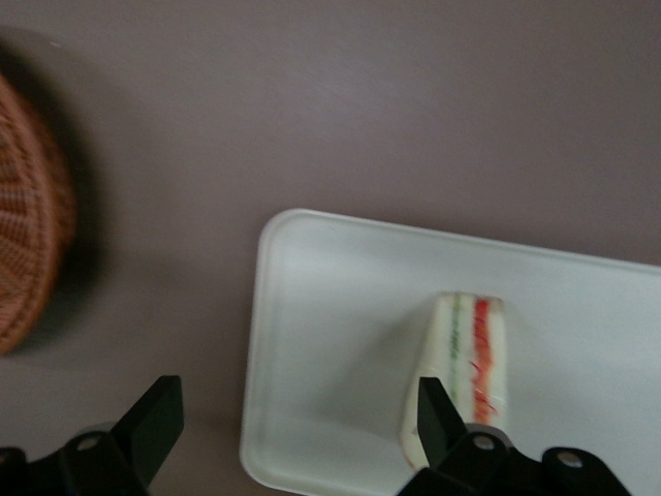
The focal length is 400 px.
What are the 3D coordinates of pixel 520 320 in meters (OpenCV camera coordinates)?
(0.148, 0.053, 0.316)

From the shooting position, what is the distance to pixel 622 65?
0.877ft

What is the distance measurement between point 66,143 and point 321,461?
35.4 cm

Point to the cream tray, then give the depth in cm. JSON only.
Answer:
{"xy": [341, 310], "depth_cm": 33.2}

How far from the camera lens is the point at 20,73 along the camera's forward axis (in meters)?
0.318

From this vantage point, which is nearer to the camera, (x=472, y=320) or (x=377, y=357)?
(x=472, y=320)

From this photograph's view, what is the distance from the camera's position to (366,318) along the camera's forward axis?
1.087 feet

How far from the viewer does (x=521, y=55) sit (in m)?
0.273

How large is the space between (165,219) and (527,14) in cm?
30.7

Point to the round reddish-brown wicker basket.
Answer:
[30, 259]

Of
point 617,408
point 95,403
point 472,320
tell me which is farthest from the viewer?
point 95,403

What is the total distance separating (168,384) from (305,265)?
0.641ft

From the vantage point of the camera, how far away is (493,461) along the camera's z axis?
0.315ft

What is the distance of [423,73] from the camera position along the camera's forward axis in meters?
0.283

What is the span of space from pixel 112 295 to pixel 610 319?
1.360ft

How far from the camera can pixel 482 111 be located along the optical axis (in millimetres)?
284

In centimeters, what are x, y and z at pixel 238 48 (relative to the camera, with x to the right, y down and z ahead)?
(-7.1, -15.2, 29.5)

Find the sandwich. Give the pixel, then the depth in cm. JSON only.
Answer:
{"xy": [470, 362], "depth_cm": 28.2}

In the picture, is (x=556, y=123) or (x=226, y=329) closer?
(x=556, y=123)

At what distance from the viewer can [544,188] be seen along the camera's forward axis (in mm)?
291
